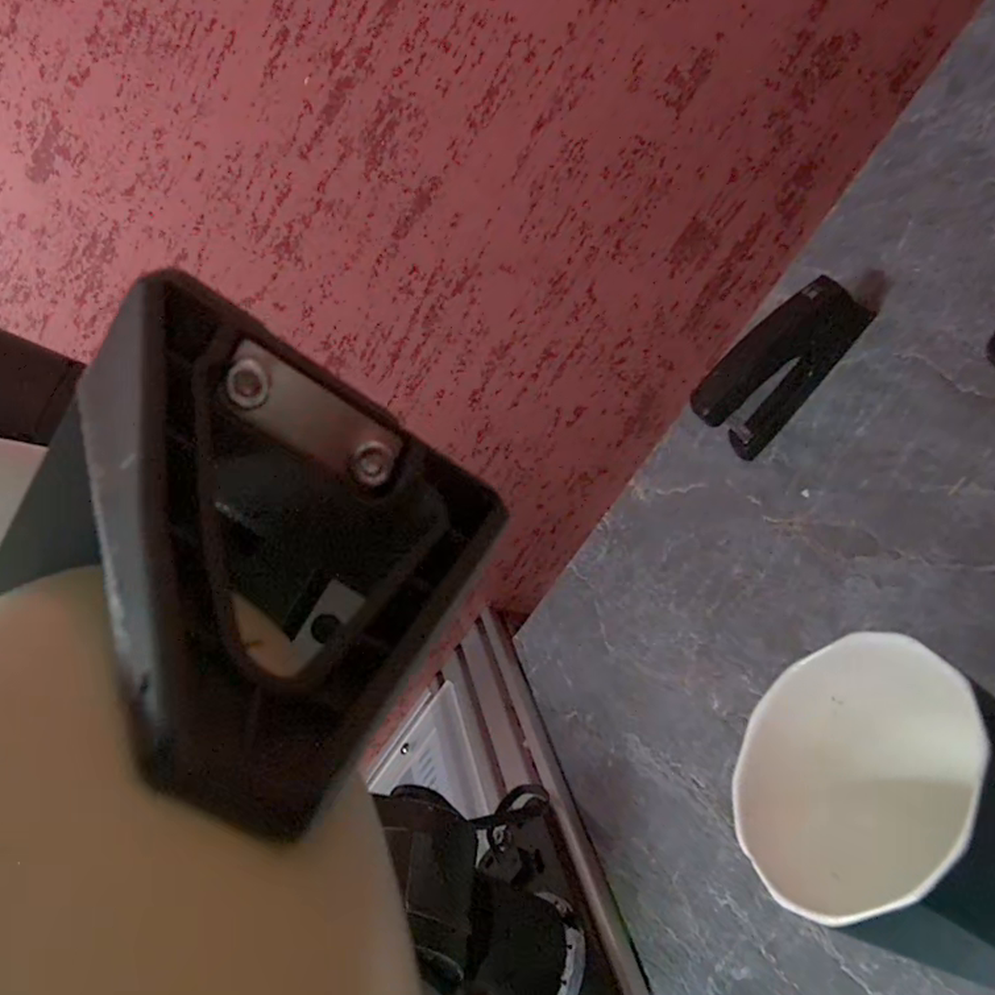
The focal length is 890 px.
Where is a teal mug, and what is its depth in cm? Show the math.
Position in the image: (966, 874)
Edges: (949, 970), (988, 695)
Apparent span = √((988 - 949)² + (970 - 695)²) = 278 px
Physical span ≈ 7.6 cm
Depth = focal length · physical span / apparent span = 890 · 7.6 / 278 = 24.3 cm
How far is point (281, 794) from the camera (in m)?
0.077
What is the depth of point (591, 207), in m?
0.633
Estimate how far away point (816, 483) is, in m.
0.490
